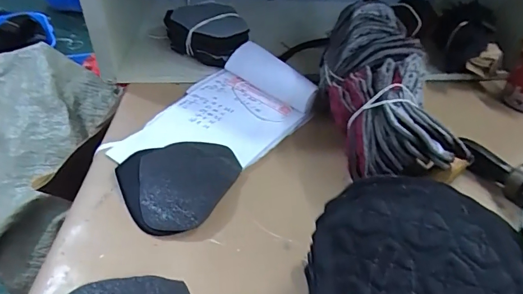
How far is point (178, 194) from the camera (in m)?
0.37
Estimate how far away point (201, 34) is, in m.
0.52
